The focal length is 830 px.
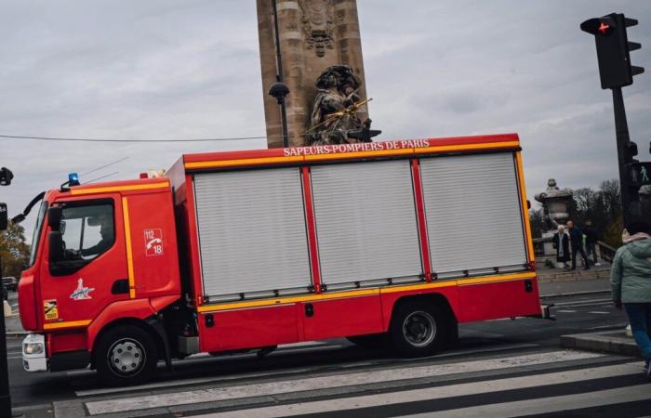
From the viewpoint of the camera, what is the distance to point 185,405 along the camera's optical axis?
8836mm

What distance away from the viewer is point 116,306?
427 inches

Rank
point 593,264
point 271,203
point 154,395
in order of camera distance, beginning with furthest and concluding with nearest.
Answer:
point 593,264 > point 271,203 > point 154,395

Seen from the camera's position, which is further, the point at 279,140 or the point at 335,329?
the point at 279,140

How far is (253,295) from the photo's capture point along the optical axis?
36.8 feet

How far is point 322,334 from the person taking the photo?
11.3 meters

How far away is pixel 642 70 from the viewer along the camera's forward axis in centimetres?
1033

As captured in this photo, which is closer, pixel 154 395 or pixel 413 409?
pixel 413 409

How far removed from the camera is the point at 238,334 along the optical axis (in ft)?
36.2

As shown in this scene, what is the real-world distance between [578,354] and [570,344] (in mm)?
638

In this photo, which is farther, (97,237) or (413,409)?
(97,237)

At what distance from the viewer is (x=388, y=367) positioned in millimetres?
10836

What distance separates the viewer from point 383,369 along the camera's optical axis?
35.0ft

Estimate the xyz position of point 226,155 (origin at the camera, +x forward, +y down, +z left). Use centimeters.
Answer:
(1133, -73, 135)

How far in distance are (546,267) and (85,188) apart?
73.1ft

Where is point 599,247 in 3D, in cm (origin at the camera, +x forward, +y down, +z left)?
(3262, 151, -1074)

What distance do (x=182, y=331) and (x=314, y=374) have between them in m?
2.01

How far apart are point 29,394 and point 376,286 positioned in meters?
4.83

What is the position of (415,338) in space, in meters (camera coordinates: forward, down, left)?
(11.80, 1.84, -1.27)

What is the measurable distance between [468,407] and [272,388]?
2730 mm

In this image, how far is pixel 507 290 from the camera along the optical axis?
1202 cm

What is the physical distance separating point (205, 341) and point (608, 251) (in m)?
24.8

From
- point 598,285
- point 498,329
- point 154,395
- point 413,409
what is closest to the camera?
point 413,409
